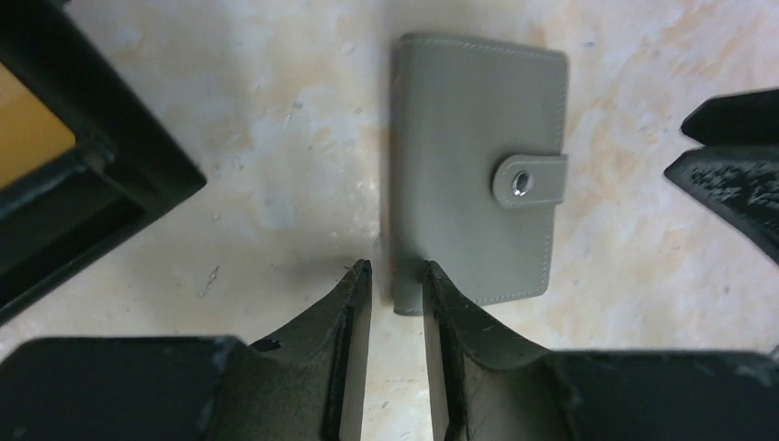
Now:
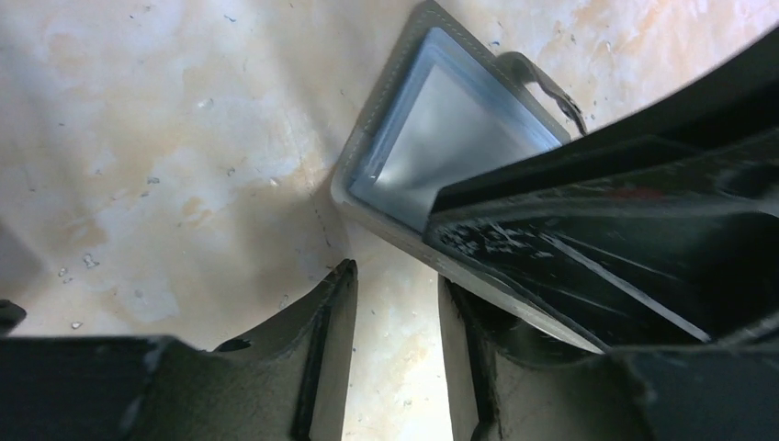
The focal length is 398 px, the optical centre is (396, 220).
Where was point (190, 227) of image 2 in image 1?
[318, 152]
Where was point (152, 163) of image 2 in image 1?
[300, 91]
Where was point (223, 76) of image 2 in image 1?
[366, 28]
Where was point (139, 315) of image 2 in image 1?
[264, 220]
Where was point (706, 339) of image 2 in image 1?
moved
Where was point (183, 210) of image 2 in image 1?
[315, 136]
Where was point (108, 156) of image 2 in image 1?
[268, 77]
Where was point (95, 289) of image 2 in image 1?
[236, 189]
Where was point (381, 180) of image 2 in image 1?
moved
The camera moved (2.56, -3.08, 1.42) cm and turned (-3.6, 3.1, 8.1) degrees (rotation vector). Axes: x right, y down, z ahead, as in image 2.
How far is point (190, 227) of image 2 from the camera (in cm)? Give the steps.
In image 1: (318, 152)
Lens distortion: small
Without the rotation = (318, 152) rotated by (3.6, -3.1, -8.1) degrees = (283, 139)
Shift in x = 283 - 190 = 93 px
Pixels from centre = 283 - 396 = -113 px
Depth = (focal length * move right - pixels from centre * move ahead) / shift = (398 * 2.56 - (-113) * 1.42) / 93 = (1018.88 - (-160.46)) / 93 = 1179.34 / 93 = 12.7 cm
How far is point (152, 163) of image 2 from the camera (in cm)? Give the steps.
In image 1: (300, 91)
Lens distortion: small
Without the rotation = (300, 91) rotated by (3.6, -3.1, -8.1) degrees = (255, 78)
Shift in x = 255 - 152 = 103 px
Pixels from centre = 255 - 396 = -141 px
Depth = (focal length * move right - pixels from centre * move ahead) / shift = (398 * 2.56 - (-141) * 1.42) / 103 = (1018.88 - (-200.22)) / 103 = 1219.1 / 103 = 11.8 cm
